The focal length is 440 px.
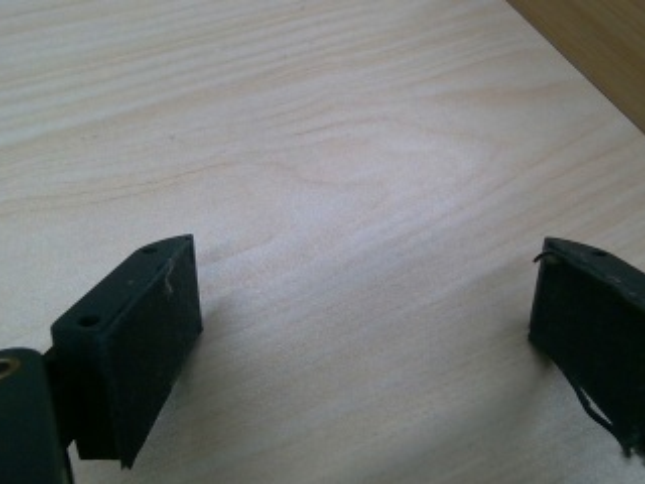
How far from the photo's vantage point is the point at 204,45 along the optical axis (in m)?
0.15

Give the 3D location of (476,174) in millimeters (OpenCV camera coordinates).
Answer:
(43, -19, 122)

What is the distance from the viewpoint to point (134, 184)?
12.2cm

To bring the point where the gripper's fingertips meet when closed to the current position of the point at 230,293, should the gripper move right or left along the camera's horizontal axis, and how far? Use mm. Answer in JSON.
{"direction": "left", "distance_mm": 34}

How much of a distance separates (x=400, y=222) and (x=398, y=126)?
3.4cm

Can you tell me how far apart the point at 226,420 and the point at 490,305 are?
0.214 ft

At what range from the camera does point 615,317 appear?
0.07 meters

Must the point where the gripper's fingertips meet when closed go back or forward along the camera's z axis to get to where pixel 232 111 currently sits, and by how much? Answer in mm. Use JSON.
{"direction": "forward", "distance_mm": 22}

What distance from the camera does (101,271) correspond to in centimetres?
11.0

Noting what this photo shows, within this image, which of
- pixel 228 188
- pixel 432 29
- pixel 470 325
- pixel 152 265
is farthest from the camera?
pixel 432 29

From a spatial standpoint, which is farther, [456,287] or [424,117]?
[424,117]

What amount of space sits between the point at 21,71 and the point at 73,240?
7.4cm

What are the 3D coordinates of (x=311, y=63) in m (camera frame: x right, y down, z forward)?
(-0.004, -0.059, 0.145)

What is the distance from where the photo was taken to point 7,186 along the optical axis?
0.402 feet

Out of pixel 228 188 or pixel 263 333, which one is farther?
pixel 228 188

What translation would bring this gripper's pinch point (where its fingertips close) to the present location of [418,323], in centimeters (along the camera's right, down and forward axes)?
(1.1, 1.1, -1.2)

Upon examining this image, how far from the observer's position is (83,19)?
0.519 ft

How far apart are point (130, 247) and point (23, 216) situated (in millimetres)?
32

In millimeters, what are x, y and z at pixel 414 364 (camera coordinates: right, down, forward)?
(20, 27, 97)

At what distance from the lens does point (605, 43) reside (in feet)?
0.42

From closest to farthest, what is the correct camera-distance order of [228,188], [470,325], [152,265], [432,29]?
[152,265] → [470,325] → [228,188] → [432,29]

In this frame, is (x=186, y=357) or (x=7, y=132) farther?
(x=7, y=132)

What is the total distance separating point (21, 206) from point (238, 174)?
0.06 m

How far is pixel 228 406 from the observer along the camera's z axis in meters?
0.09

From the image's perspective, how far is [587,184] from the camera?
11.9 centimetres

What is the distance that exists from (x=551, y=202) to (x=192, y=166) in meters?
0.10

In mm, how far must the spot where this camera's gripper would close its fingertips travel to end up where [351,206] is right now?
18
